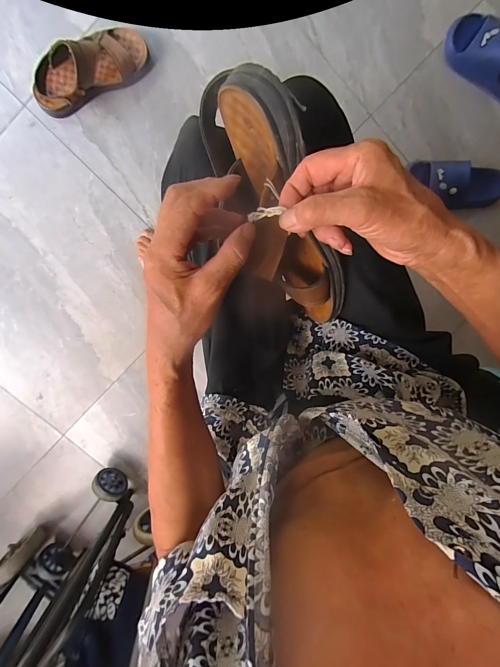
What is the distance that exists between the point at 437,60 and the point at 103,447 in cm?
138.4

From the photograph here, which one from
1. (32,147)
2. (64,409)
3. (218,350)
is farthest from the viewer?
(64,409)

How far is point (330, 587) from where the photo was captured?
191mm

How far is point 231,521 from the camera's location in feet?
0.831

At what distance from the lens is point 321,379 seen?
40.0cm

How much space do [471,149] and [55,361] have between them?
4.222 feet

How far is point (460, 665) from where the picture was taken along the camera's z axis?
14.1 cm

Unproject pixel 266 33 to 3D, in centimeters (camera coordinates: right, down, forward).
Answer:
(4.0, -74.6, 77.2)

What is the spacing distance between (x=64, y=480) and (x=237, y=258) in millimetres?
995

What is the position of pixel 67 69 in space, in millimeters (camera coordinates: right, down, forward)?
(-431, -623, 731)

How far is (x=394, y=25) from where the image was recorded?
0.785m

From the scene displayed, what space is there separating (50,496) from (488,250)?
1.188 metres

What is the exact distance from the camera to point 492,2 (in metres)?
0.793

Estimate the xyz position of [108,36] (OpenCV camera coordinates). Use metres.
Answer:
(-0.317, -0.663, 0.695)

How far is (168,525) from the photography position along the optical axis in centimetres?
32.2

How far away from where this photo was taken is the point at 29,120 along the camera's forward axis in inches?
30.13

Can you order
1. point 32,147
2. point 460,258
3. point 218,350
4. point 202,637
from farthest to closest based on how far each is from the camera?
point 32,147, point 218,350, point 460,258, point 202,637

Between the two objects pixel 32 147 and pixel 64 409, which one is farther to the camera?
pixel 64 409

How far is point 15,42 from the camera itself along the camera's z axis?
0.743 m

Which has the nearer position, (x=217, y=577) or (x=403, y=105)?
(x=217, y=577)

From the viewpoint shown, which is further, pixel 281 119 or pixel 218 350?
pixel 218 350

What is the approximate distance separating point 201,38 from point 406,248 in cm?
85.3

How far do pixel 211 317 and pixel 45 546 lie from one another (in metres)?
1.084
